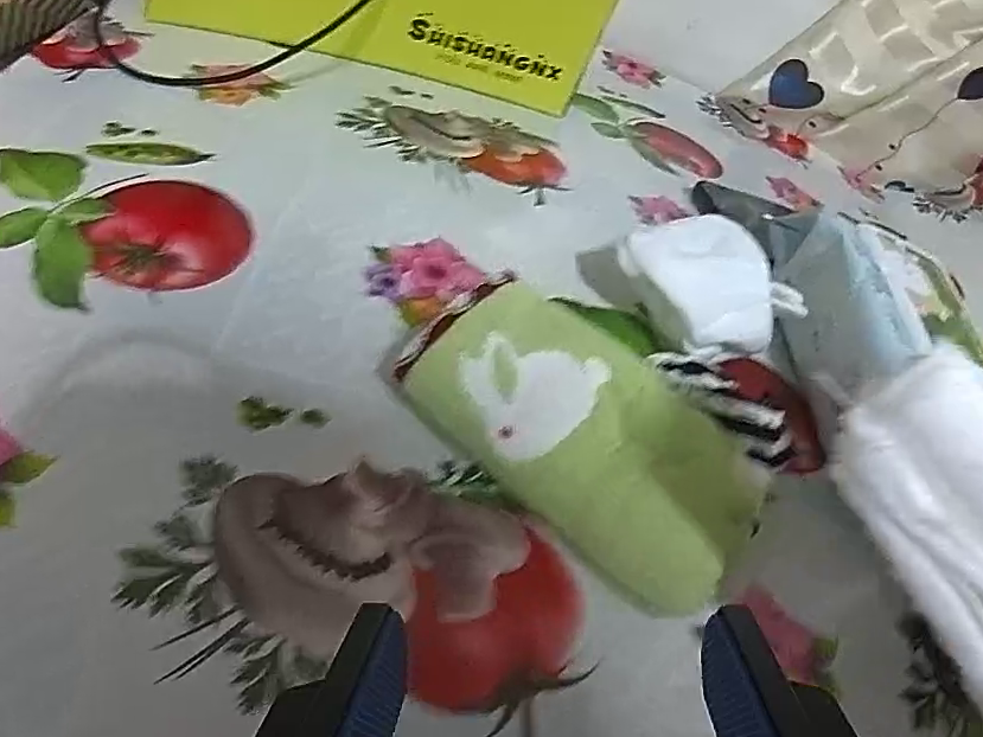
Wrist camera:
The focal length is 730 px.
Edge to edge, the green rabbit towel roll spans 2in.
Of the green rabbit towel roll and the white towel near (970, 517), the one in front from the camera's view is the white towel.
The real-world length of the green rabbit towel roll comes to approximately 4in.
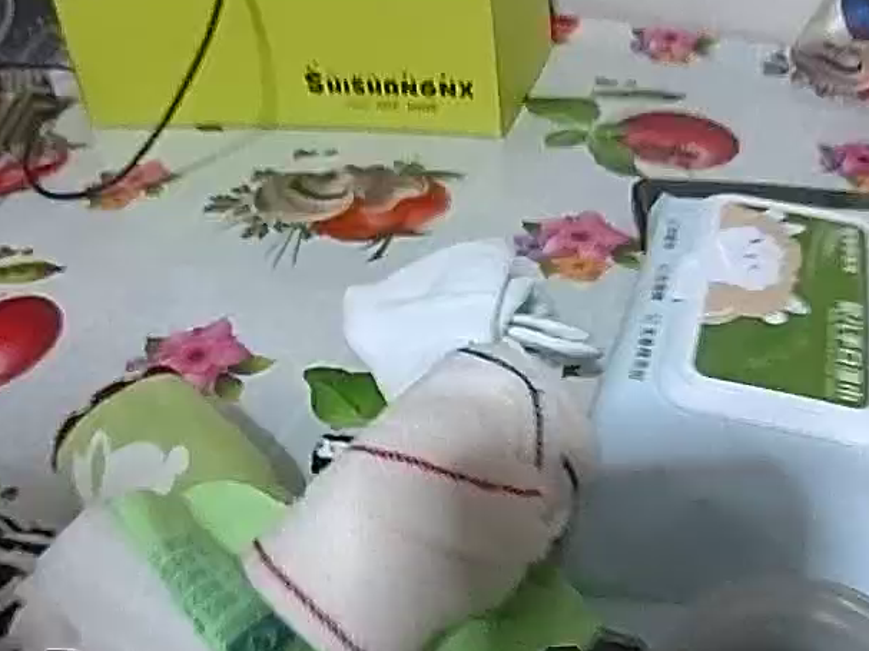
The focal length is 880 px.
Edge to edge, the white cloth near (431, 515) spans 2in.
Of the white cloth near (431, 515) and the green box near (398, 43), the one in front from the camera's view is the white cloth.
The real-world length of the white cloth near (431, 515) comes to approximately 3in.
